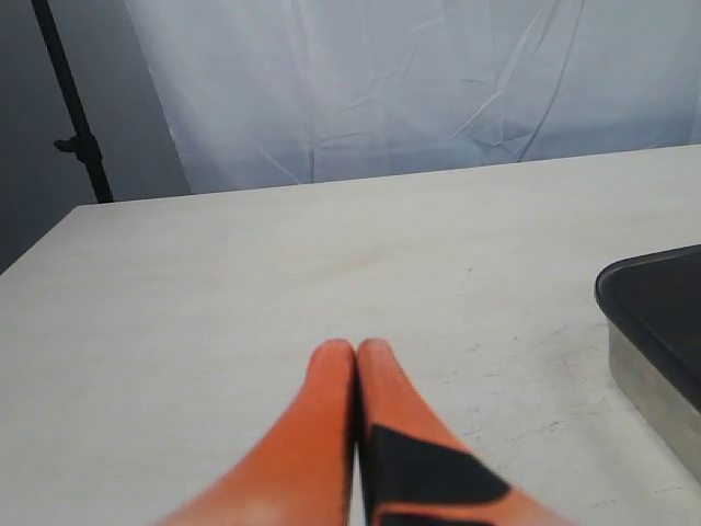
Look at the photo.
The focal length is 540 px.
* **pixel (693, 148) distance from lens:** 65.3 cm
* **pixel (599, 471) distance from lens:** 30.1 cm
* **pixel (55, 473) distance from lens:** 34.5 cm
